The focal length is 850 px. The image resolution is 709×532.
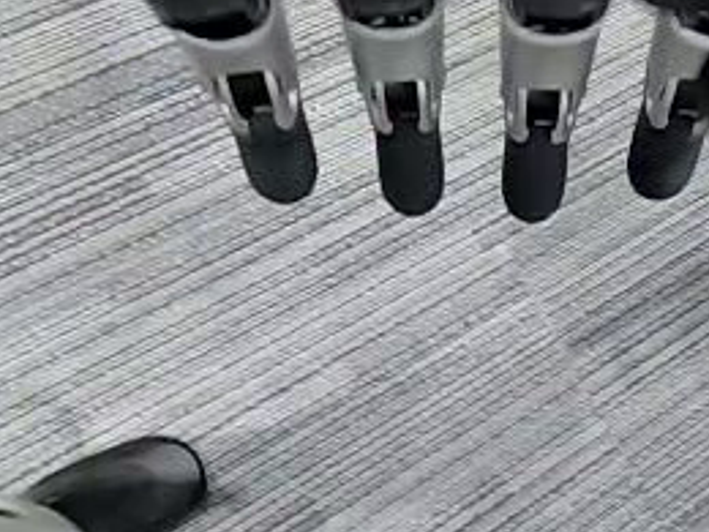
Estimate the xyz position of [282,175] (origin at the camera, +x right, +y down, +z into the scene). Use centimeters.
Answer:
(-1.4, -1.8, 19.0)

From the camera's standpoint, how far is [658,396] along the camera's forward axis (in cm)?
65.8

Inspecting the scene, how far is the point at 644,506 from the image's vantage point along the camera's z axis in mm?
636

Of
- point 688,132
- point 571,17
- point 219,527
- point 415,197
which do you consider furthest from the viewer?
point 219,527

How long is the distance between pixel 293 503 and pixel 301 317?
5.23 inches

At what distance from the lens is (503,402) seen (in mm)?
640

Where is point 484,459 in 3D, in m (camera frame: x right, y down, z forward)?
(0.095, 0.146, 0.628)

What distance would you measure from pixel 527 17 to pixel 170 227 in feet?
1.727

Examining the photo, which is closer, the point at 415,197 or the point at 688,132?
the point at 688,132

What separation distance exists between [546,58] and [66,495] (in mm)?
501

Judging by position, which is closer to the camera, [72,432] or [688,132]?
[688,132]

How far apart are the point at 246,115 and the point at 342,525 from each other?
0.486m

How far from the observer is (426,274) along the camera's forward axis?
0.655 meters

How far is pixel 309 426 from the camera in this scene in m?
0.619

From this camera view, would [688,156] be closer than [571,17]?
No

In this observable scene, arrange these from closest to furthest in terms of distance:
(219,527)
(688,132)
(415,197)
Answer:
1. (688,132)
2. (415,197)
3. (219,527)

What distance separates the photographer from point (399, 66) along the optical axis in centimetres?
16.4

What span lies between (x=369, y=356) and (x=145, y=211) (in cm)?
17.9

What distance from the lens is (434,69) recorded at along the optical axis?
6.63 inches

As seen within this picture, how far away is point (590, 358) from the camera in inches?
25.86

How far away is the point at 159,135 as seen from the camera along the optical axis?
0.653 m

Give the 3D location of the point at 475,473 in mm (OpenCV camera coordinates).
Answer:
(89, 155, 625)

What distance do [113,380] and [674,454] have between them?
1.389ft
